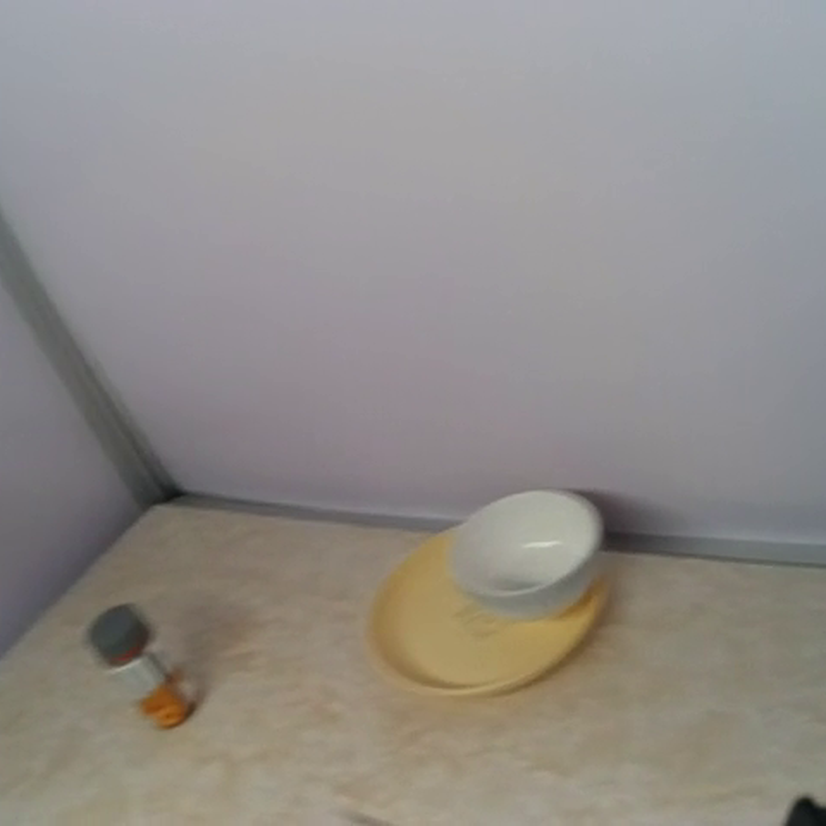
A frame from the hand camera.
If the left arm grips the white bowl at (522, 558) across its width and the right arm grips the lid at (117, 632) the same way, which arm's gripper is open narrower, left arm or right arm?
right arm
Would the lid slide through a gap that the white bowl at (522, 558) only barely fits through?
yes
